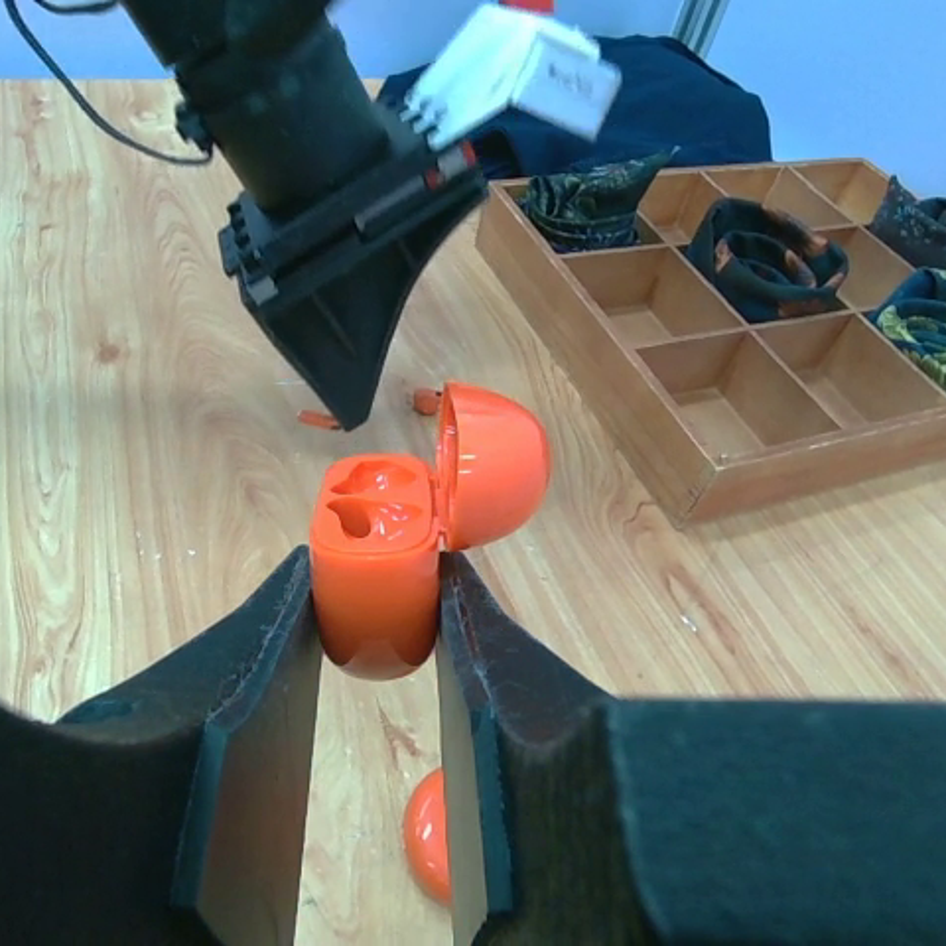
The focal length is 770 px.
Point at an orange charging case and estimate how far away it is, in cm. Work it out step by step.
Position in the image: (391, 511)
Edge pixels: (321, 639), (500, 396)
Size in pixels = √((500 − 321)² + (639 − 396)²) = 302 px
Actual size ≈ 4.7 cm
Distance = focal length × actual size ÷ size in pixels = 770 × 4.7 ÷ 302 = 12.0 cm
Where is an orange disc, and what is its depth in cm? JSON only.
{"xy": [426, 809], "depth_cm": 26.6}
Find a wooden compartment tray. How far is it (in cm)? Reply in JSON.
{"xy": [732, 414], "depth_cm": 45.6}
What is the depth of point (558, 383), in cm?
45.7
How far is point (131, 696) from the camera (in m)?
0.078
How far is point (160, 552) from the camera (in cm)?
34.1
